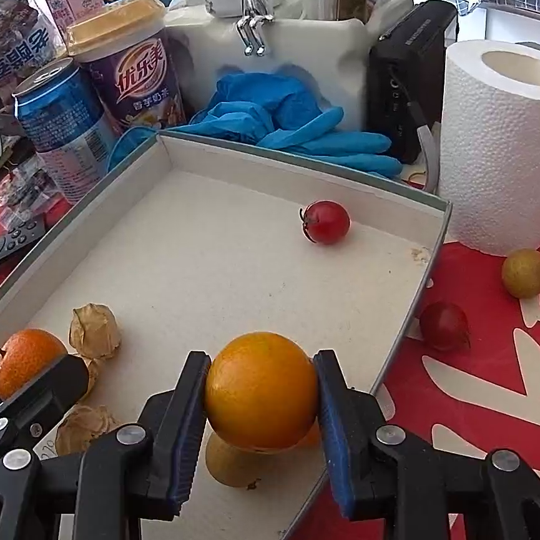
To be placed on the tray near (190, 240), does the smooth yellow-orange fruit near (263, 381) have to go down or up in the frame? -> up
to bring the tray near (190, 240) to the smooth yellow-orange fruit near (263, 381), closer to camera or farther from camera? -> closer
Is the smooth yellow-orange fruit near (263, 381) skinnier than 7 centimeters? (Y/N) -> Y
